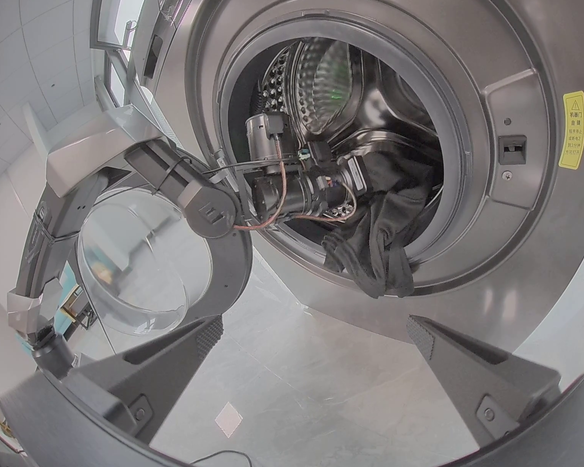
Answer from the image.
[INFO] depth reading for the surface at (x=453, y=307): 8.8in
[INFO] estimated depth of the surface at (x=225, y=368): 24.1in
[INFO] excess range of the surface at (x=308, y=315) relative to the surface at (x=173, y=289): 9.2in
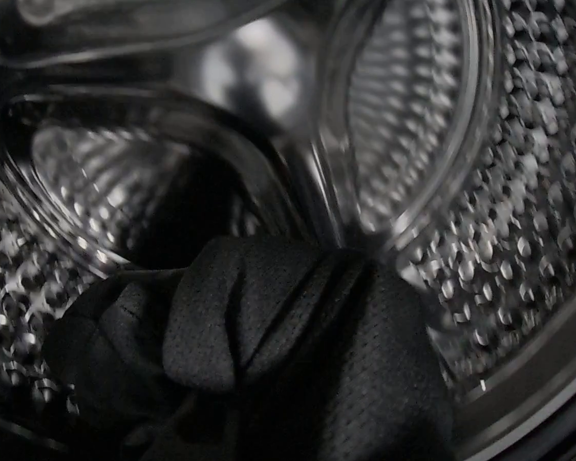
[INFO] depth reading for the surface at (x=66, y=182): 7.3in
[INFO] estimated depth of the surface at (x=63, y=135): 6.8in
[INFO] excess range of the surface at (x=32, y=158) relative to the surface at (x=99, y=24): 1.6in
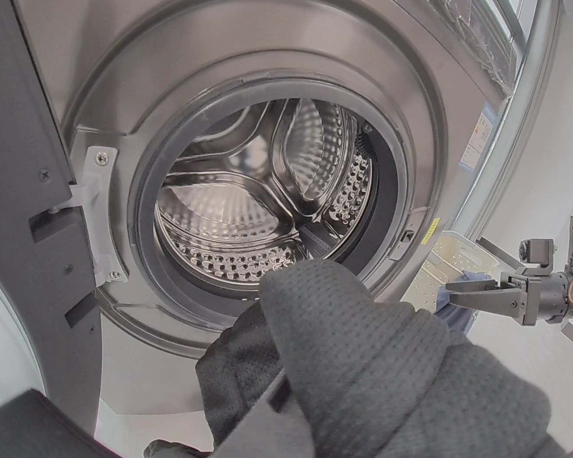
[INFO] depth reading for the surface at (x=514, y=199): 53.3in
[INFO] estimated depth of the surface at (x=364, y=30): 5.8in
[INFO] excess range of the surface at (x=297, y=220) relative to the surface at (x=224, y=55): 18.3in
